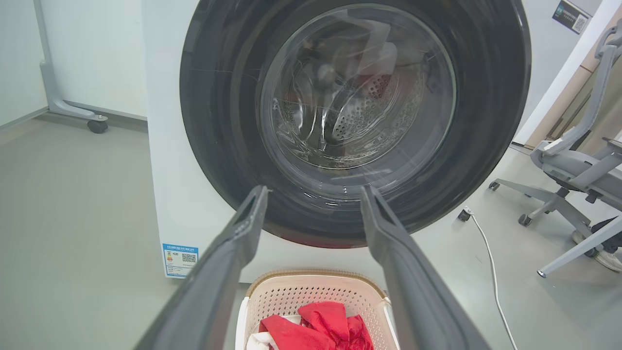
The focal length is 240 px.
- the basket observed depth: 20.4 in.
